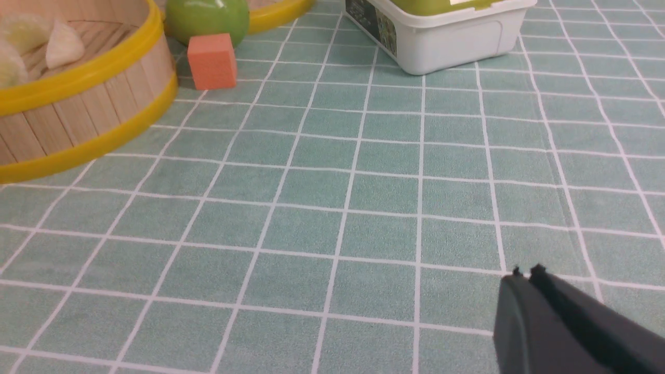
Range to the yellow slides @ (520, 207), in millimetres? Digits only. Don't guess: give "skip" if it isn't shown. skip
For this image, is the steamer @ (78, 114) less than 600 millimetres away from the camera? Don't guess: give "skip" if it isn't shown. Yes
Tell me how far into the scene the point at (101, 267) sits, measured from the camera. Use millimetres. Digits only. 283
Say the depth of the point at (609, 57). Use millimetres. Digits only. 462
